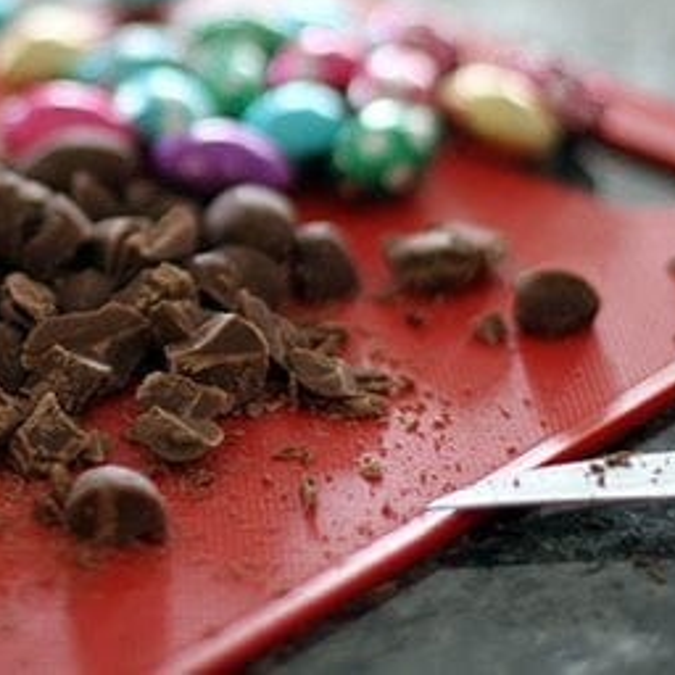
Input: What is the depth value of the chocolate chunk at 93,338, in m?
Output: approximately 0.610m
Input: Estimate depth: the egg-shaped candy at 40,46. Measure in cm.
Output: approximately 72.9cm
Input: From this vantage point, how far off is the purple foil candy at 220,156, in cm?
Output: approximately 67.1cm
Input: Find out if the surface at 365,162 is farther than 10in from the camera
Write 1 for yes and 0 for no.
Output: 1
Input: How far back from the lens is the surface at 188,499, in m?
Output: approximately 0.585m
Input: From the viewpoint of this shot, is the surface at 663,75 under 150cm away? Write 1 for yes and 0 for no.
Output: 1
